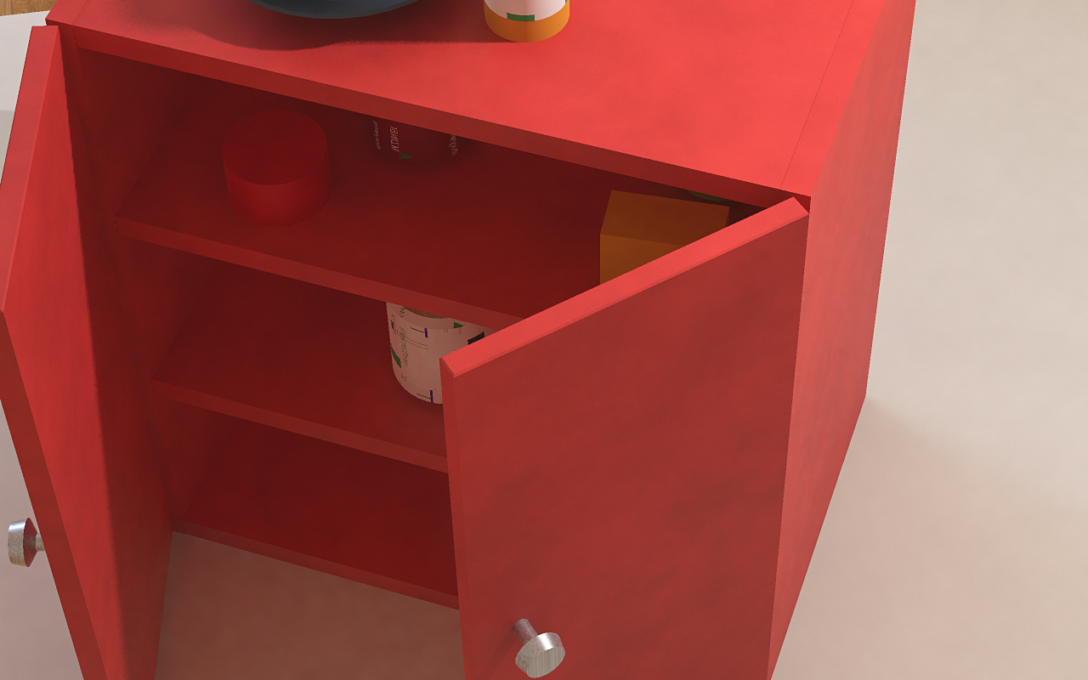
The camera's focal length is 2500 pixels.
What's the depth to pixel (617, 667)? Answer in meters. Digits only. 1.5
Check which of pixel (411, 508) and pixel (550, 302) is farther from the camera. pixel (411, 508)
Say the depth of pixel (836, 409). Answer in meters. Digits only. 1.6
